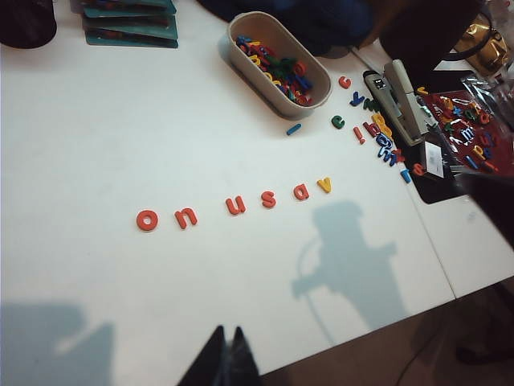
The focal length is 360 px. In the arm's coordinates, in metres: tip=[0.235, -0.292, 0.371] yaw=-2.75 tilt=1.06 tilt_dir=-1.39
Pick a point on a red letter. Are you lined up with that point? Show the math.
Red letter: at (188, 212)
Spot straight below the gripper: (131, 383)
Offset right in the picture ≈ 0.031 m
Offset up in the picture ≈ 0.193 m
Picture right, in the arm's axes = (cos(yaw), sin(yaw)) = (cos(-2.75), sin(-2.75)) = (-0.924, -0.382)
Picture up, in the arm's axes = (-sin(yaw), cos(yaw)) = (0.382, -0.924)
Move = offset right × picture right + offset up × picture up = 0.031 × (-0.924, -0.382) + 0.193 × (0.382, -0.924) = (0.045, -0.190) m
Target = tip + move = (0.235, -0.292) + (0.045, -0.190) = (0.280, -0.482) m
Length of the move = √(0.045² + (-0.190)²) = 0.195 m
Lined up (within 0.02 m)? 0.195 ≥ 0.02, so no
